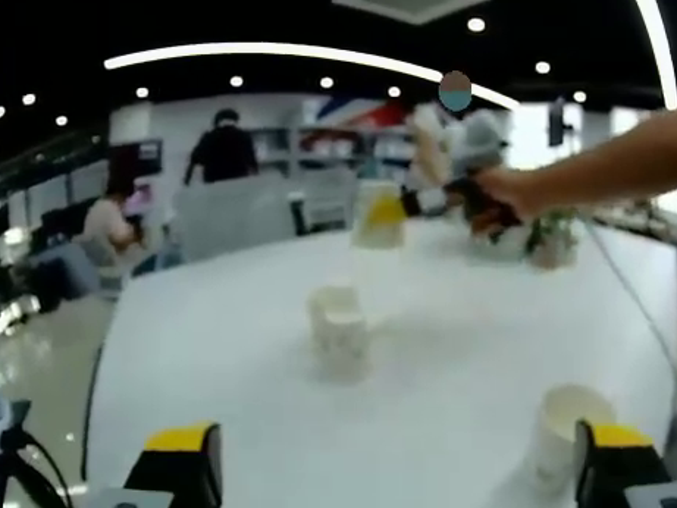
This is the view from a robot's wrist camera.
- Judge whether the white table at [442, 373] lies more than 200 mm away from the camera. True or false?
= True.
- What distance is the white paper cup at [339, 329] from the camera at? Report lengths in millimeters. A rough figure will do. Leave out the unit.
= 370
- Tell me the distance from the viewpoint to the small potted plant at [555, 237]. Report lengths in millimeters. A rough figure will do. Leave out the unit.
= 738
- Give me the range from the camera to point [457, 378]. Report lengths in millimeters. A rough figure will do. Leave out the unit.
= 362
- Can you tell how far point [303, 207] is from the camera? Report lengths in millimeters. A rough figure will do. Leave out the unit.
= 2985
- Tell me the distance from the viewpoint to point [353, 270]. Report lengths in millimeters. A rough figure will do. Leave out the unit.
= 808
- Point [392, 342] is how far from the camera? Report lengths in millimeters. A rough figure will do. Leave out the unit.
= 462
